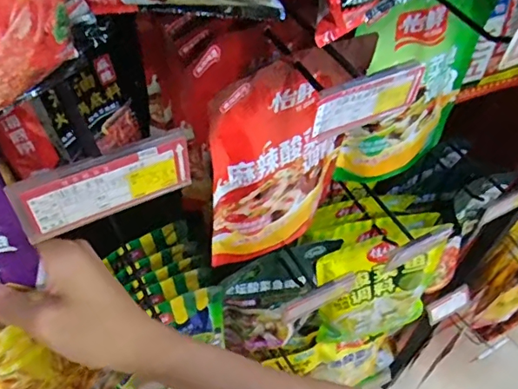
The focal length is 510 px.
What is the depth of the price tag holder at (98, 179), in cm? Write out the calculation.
Edges: (16, 214), (187, 149)
True size ≈ 10.7 cm
Apparent size = √((187 - 16)² + (214 - 149)²) = 183 px
Depth = focal length · true size / apparent size = 510 · 10.7 / 183 = 29.8 cm
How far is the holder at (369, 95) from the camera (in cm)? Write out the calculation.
Edges: (314, 118), (422, 79)
True size ≈ 8.3 cm
Apparent size = √((422 - 314)² + (118 - 79)²) = 115 px
Depth = focal length · true size / apparent size = 510 · 8.3 / 115 = 36.8 cm
